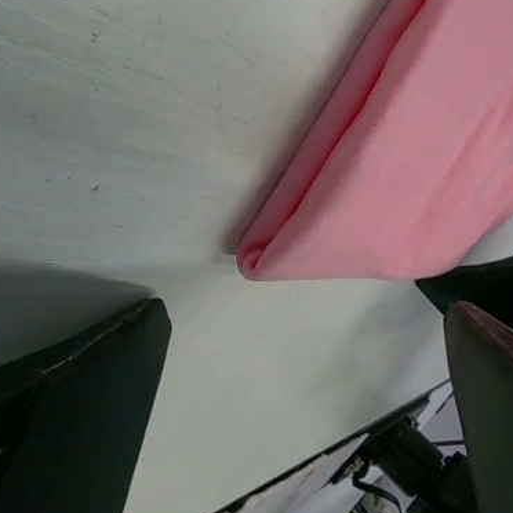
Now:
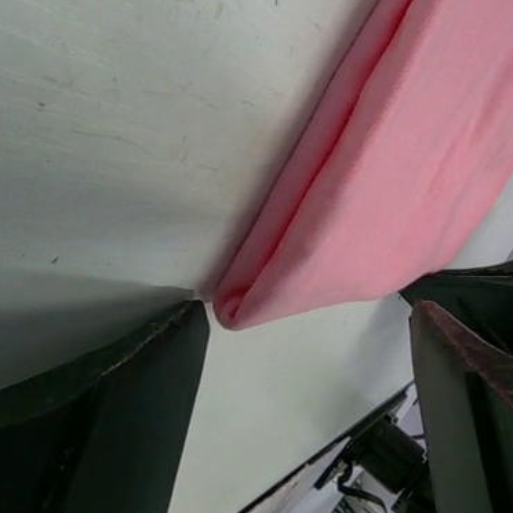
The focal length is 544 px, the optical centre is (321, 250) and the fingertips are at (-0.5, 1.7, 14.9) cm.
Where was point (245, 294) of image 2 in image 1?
[267, 246]
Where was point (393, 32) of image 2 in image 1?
[423, 0]
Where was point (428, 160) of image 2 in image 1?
[452, 137]
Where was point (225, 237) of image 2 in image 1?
[251, 191]
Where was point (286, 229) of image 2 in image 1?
[310, 186]
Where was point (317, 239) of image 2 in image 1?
[339, 196]
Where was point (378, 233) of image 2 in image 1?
[401, 206]
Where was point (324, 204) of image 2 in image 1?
[348, 160]
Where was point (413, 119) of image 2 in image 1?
[437, 89]
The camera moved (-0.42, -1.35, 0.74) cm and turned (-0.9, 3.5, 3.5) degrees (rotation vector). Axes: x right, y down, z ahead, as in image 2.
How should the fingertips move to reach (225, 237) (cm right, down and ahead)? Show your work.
In image 1: (251, 191)
Lens distortion: small
With the camera's turn undone = (251, 191) rotated by (0.9, -3.5, -3.5) degrees = (213, 187)
Disparity in y = 187 - 237 = -50 px
Pixels from centre = 187 - 250 = -63 px
Depth = (focal length × move down - pixels from centre × move ahead) / disparity = (544 × (-1.35) - (-63) × 0.74) / (-50) = (-734.4 - (-46.62)) / (-50) = -687.78 / (-50) = 13.8 cm
Right of the camera = (x - centre x) × depth / focal length = (225 - 321) × 13.8 / 544 = -2.4 cm
Down from the camera = (y - centre y) × depth / focal length = (237 - 250) × 13.8 / 544 = -0.3 cm
Offset = (right, down, depth) - fingertips = (-2.4, -0.3, 13.8) - (-0.5, 1.7, 14.9) = (-1.9, -2.0, -1.1) cm
Would closing now pinch that exact spot? no
